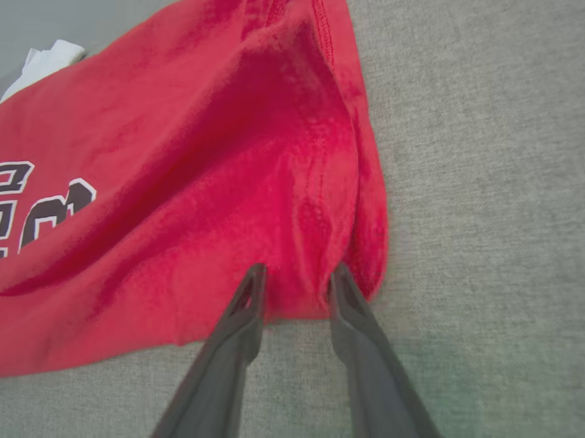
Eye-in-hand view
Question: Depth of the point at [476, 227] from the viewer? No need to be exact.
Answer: The range from the camera to the point at [476, 227] is 4 inches.

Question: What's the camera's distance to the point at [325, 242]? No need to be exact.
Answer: The depth of the point at [325, 242] is 4 inches.

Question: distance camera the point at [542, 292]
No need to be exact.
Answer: In this image, the depth of the point at [542, 292] is roughly 3 inches.

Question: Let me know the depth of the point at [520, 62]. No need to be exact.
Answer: The point at [520, 62] sits 4 inches from the camera.

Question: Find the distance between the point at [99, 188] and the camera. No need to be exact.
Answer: The distance from the camera to the point at [99, 188] comes out to 6 inches.

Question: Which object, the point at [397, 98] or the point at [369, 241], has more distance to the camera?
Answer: Seen from the camera, of the point at [397, 98] and the point at [369, 241] the further one is the point at [397, 98].

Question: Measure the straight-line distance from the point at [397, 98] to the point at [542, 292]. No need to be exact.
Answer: The point at [542, 292] lies at a distance from the point at [397, 98] of about 3 inches.

